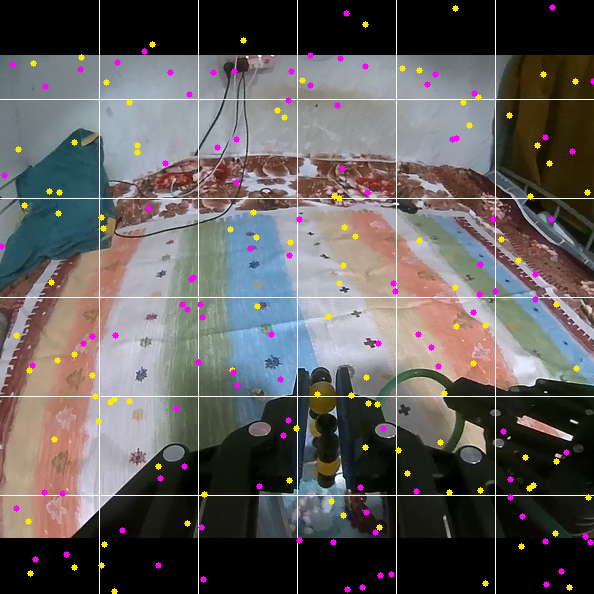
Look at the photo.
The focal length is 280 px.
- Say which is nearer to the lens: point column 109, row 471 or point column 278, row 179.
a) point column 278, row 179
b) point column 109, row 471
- b
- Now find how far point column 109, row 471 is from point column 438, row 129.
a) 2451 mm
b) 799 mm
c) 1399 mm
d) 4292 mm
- c
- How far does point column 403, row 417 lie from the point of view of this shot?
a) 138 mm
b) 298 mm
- b
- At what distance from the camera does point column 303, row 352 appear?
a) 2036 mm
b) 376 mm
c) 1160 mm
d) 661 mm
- b
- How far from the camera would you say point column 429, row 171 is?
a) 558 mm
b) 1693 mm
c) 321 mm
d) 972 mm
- d
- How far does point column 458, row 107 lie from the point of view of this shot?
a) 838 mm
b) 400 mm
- a
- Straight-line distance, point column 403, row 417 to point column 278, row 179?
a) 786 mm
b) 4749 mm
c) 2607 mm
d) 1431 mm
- a
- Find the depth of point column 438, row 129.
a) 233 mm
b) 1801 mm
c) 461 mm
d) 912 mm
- d
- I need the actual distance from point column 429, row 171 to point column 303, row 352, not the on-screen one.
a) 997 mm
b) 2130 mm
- a
